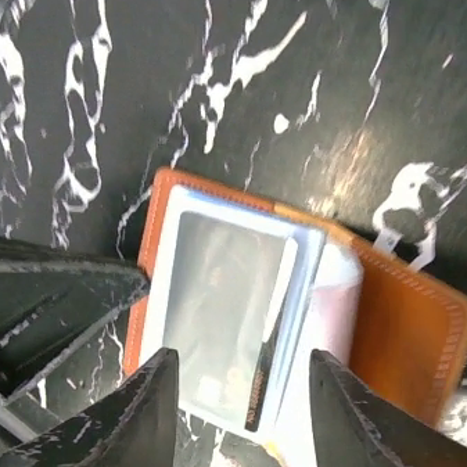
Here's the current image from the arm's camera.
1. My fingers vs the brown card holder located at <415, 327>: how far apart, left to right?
That's 62 mm to the right.
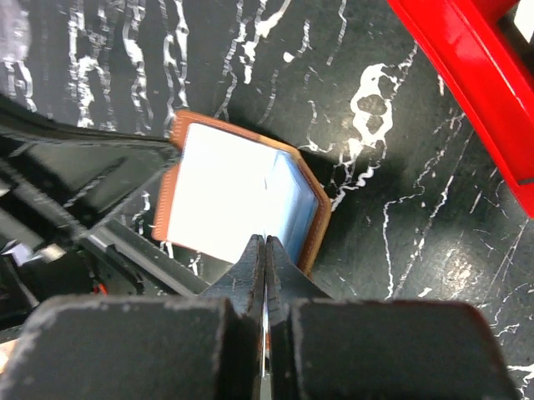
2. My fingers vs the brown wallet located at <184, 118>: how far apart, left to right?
That's 55 mm to the left.
